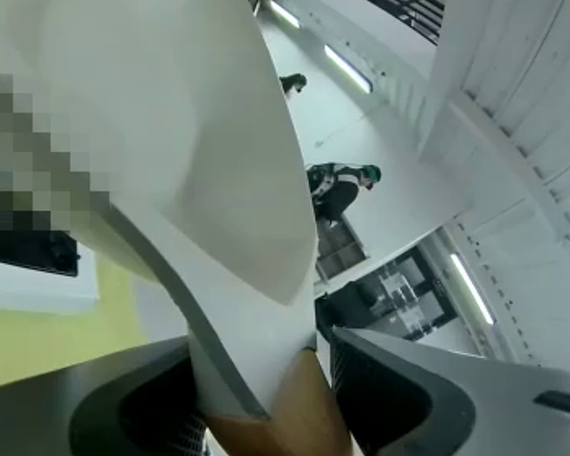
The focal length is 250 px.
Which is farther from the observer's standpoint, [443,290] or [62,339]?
[443,290]

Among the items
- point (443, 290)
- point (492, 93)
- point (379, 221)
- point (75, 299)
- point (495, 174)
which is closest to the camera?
point (75, 299)

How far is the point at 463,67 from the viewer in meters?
1.703

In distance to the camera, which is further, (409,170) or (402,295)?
(402,295)

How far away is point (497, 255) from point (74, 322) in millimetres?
4064

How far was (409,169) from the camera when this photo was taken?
3.190 meters

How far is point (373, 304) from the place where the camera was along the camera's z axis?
3.088m

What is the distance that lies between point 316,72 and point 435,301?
16.661ft

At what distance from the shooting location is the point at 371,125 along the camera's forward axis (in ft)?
11.258

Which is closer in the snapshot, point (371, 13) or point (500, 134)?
point (500, 134)

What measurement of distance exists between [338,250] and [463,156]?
1.919 metres

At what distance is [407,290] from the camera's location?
4.950 m

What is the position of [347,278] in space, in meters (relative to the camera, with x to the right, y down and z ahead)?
(0.820, 0.676, 3.222)

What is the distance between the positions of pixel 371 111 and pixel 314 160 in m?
1.197

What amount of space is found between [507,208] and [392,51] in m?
2.150

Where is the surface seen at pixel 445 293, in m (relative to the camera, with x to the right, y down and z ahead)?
(3.350, 1.403, 4.666)

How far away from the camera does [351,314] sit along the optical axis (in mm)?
3104

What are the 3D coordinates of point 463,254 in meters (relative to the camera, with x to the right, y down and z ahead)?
(2.772, 0.438, 3.418)

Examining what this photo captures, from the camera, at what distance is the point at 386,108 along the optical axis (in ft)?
11.176

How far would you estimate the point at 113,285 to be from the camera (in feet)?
1.171

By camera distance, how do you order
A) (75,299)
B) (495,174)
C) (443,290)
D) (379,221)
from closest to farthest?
(75,299) < (495,174) < (379,221) < (443,290)

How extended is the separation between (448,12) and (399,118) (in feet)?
6.939

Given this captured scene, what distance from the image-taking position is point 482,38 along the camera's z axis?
137.2 centimetres
